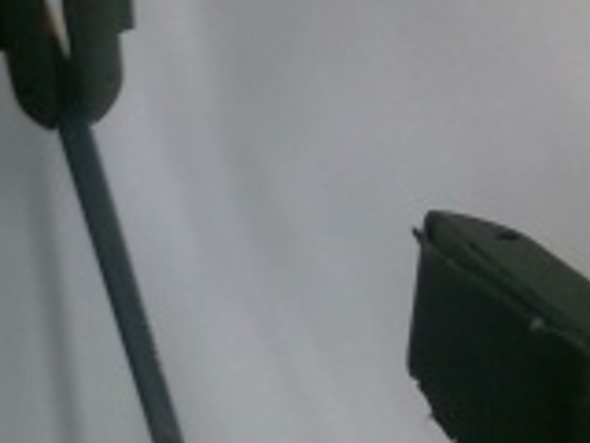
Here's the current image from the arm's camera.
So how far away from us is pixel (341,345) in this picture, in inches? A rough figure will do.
About 9 inches.
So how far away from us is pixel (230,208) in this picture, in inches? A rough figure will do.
About 10 inches.
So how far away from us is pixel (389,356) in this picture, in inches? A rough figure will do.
About 9 inches.
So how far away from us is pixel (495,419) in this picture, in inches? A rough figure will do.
About 4 inches.
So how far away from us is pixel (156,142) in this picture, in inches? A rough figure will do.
About 10 inches.
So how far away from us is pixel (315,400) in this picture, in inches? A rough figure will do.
About 9 inches.
